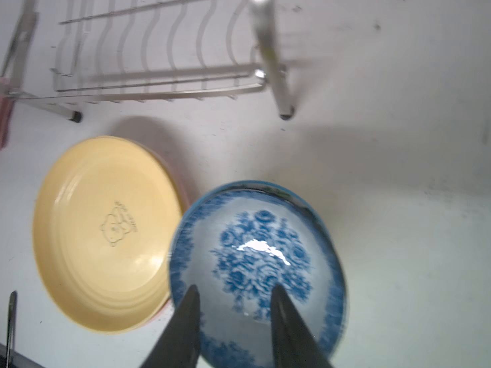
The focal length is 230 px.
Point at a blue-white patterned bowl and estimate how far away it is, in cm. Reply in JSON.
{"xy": [251, 239], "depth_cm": 18.4}
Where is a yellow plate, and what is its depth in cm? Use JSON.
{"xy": [109, 206], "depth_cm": 27.2}
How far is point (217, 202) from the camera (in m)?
0.164
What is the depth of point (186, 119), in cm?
27.9
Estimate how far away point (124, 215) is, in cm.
26.6
